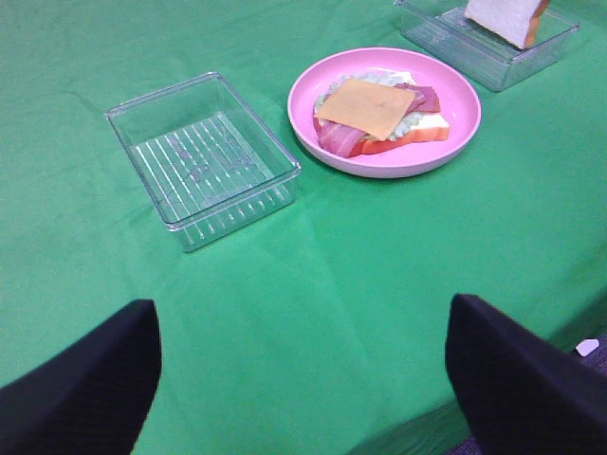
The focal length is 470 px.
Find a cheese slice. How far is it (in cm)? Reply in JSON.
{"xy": [372, 108], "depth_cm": 51.1}
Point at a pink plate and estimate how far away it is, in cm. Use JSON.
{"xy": [460, 104], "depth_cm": 53.4}
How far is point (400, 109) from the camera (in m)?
0.51
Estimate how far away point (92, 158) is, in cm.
52.3
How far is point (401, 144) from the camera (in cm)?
50.7
